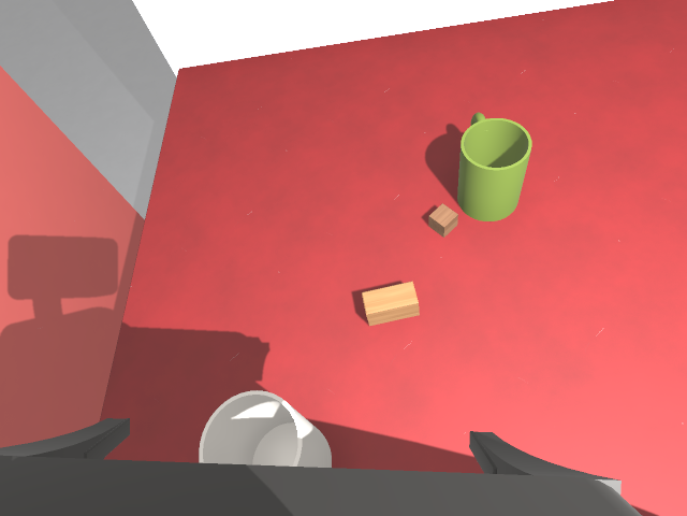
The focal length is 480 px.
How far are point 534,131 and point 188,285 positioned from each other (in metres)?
0.453

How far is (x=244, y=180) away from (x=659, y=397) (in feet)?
1.661

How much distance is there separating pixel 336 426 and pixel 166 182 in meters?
0.397

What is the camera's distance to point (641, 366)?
1.442 ft

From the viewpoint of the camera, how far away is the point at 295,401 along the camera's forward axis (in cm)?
47.6

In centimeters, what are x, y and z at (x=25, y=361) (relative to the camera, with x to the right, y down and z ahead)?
(-50.8, 16.5, 77.3)

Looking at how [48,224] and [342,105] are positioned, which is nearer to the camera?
[342,105]

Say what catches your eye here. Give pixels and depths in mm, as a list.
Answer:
- cube [443, 220]: 523 mm
- mug [262, 434]: 456 mm
- block [391, 303]: 474 mm

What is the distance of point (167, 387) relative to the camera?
1.659 feet

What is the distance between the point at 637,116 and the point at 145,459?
2.168 feet

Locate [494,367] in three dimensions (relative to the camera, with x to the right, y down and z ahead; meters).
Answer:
(0.144, 0.104, 0.461)

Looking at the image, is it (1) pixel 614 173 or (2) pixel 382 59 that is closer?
(1) pixel 614 173

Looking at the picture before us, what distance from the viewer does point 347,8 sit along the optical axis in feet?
2.236

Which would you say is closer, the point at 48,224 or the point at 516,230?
the point at 516,230

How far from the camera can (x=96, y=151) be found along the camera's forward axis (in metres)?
2.007

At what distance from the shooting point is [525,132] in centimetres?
47.8

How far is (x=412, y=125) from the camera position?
626 mm

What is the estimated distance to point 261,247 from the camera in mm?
572
